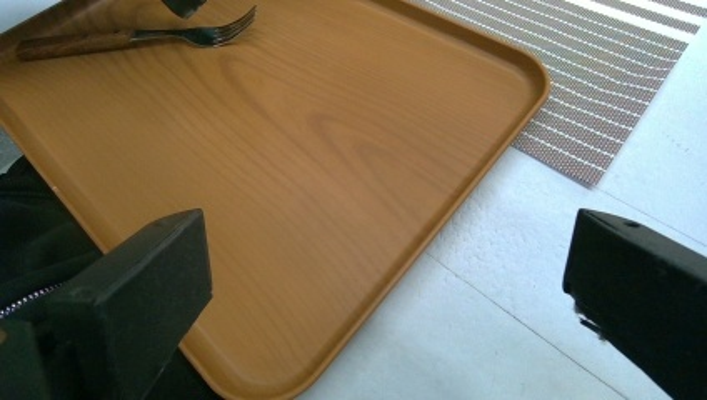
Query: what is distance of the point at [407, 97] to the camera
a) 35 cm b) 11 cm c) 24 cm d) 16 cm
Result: c) 24 cm
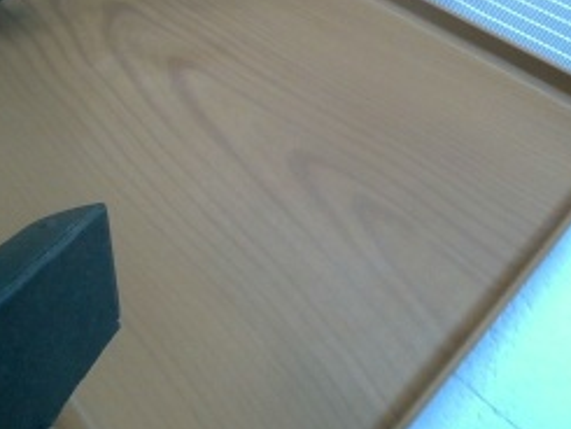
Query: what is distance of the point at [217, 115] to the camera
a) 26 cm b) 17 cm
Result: a) 26 cm
